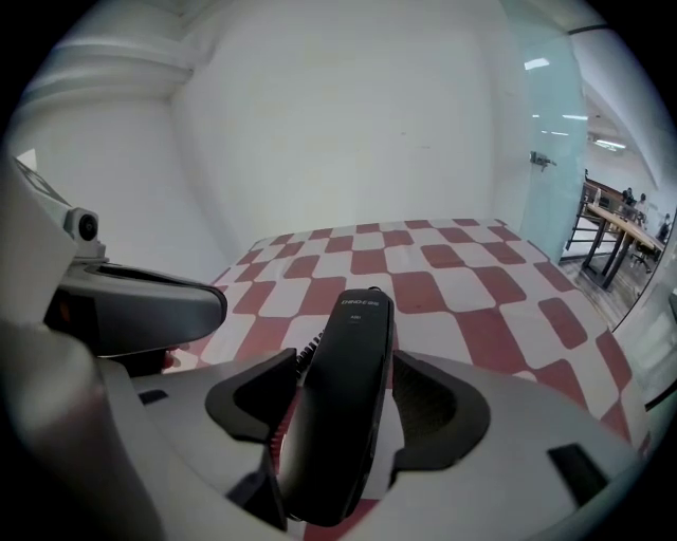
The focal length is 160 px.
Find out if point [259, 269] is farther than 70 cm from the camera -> No.
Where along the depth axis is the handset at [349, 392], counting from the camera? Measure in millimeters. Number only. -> 91
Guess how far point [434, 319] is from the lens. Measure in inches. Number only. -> 6.7
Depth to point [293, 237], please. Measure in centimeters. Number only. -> 48.8
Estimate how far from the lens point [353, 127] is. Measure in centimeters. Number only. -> 67.4
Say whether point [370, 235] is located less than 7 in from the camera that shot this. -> No.
